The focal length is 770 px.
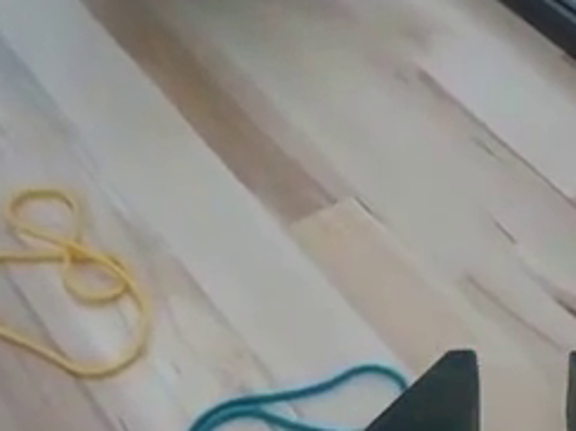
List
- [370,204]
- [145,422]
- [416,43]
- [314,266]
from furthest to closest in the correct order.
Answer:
[416,43]
[370,204]
[314,266]
[145,422]

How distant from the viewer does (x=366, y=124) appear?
388 millimetres

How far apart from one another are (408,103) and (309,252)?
118 millimetres

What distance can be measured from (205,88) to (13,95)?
0.273 ft

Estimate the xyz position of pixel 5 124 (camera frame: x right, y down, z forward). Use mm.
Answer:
(-118, -39, 367)

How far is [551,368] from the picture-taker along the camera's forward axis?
29.6cm

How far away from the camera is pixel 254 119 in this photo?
38.3 cm

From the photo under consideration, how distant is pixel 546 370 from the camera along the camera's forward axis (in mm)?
295

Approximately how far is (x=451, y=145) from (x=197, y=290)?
15.0 cm

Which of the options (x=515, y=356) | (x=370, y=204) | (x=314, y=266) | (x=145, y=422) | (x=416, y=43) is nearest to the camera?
(x=145, y=422)

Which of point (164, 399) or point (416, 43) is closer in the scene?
point (164, 399)

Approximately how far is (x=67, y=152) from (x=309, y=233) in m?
0.11

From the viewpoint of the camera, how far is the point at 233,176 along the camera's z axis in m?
0.35

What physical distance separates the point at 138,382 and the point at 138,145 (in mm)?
122

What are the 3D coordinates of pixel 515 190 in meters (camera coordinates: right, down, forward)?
(0.111, -0.012, 0.364)

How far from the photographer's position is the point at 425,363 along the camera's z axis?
0.965 ft

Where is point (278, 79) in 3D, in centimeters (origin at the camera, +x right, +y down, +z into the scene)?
(-0.3, -6.9, 40.6)

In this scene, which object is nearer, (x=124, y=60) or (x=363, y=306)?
(x=363, y=306)

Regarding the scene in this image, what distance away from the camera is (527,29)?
463mm

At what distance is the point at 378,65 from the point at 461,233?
123 millimetres

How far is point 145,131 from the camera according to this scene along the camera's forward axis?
37.1cm

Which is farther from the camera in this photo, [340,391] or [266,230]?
[266,230]

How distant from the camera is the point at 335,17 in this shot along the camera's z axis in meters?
0.45
